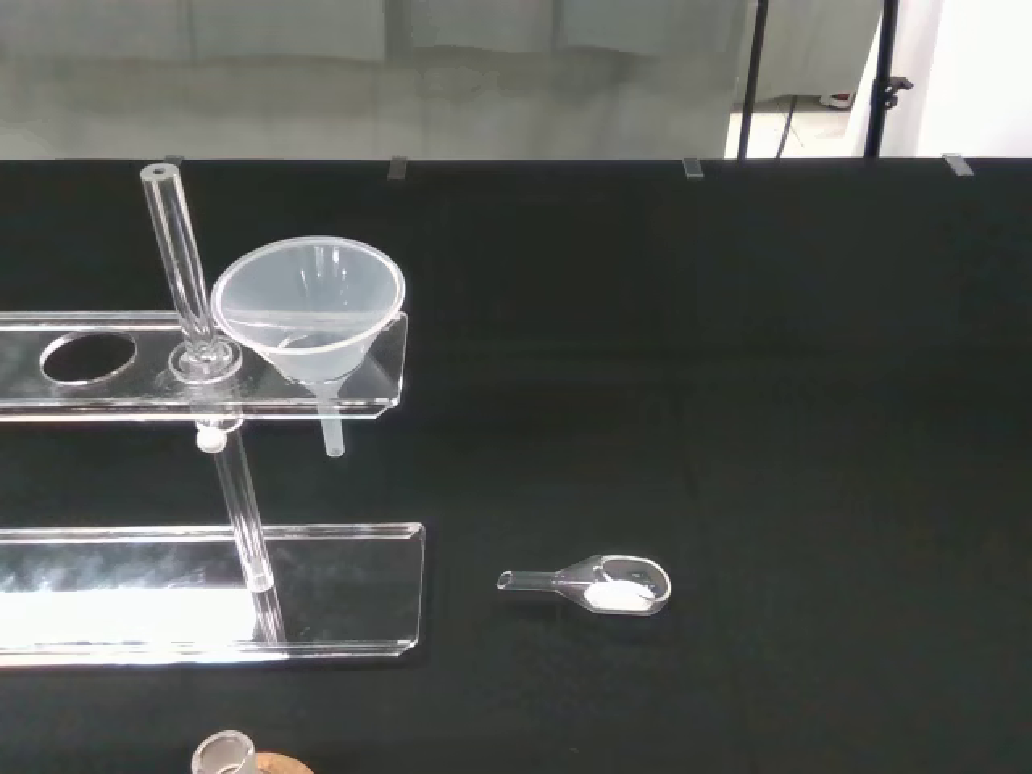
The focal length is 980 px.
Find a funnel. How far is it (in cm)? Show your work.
Position in the image: (305, 307)
Edge pixels: (275, 368), (395, 265)
Size in pixels = √((395 - 275)² + (368 - 265)²) = 158 px
True size ≈ 7.7 cm
Distance from the camera = focal length × true size / size in pixels = 980 × 7.7 / 158 = 47.8 cm
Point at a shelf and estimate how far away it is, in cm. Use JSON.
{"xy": [145, 379], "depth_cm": 48.5}
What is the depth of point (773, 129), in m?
2.620
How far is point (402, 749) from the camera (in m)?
0.535
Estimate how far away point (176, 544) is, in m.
0.639
